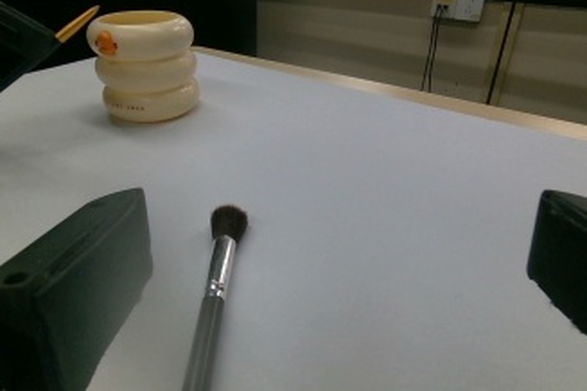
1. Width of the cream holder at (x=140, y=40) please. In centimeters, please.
9.8 cm
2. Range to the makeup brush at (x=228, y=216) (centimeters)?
25.4 cm
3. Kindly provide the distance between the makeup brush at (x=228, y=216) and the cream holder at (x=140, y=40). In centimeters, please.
21.3 cm
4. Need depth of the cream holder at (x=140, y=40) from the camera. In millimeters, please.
361 mm
